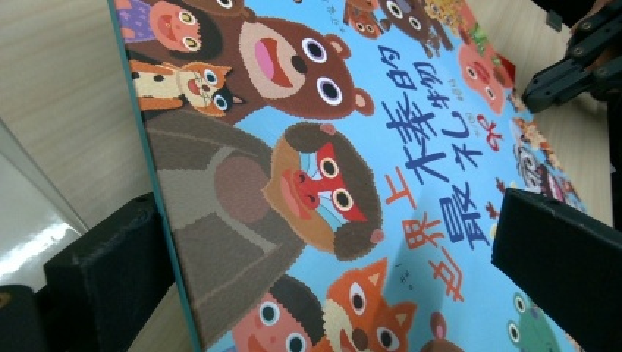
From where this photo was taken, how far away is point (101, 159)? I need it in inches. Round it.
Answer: 6 inches.
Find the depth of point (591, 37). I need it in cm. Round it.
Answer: 23 centimeters.
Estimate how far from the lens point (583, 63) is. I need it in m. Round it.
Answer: 0.23 meters.
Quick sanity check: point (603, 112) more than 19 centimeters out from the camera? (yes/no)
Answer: Yes.
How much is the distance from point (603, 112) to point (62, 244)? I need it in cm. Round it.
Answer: 47 centimeters.
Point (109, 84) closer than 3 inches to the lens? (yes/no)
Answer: No.
